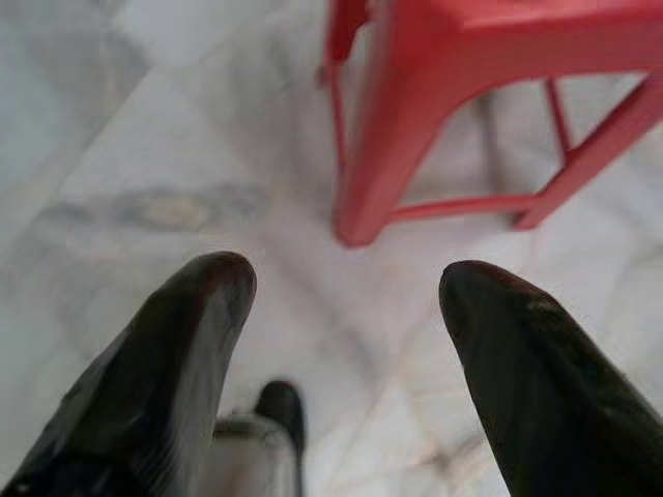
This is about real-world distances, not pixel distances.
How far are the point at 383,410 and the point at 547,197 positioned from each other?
1.215 ft

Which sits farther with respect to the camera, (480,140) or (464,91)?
(480,140)

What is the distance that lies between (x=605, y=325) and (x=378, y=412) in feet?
1.204

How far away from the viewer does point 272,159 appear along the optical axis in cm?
67.1

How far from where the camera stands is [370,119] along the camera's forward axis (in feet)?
1.119

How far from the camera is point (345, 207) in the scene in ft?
1.758

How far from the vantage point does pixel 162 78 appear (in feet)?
2.380

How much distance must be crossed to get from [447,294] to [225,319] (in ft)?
0.177

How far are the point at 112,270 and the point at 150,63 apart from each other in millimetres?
383

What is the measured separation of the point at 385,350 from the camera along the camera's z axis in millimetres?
609

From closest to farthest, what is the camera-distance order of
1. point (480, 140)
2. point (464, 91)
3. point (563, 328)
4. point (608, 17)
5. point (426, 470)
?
point (563, 328) → point (608, 17) → point (464, 91) → point (426, 470) → point (480, 140)

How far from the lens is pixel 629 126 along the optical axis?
37.0 cm

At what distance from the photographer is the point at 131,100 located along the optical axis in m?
0.714

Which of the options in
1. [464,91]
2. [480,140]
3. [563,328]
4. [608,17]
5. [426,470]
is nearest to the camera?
[563,328]

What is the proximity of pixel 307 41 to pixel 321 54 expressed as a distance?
4.2cm

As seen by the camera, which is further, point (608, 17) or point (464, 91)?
point (464, 91)

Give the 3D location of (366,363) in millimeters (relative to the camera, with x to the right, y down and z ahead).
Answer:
(52, 172, 606)

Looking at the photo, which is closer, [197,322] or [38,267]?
[197,322]

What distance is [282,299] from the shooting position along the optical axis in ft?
2.050

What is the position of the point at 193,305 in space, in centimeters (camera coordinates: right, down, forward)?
(-2.3, 1.0, 7.0)

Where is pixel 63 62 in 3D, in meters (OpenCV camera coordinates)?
(-0.505, -0.349, 0.773)

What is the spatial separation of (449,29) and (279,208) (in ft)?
1.491

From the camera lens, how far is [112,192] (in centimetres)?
66.4
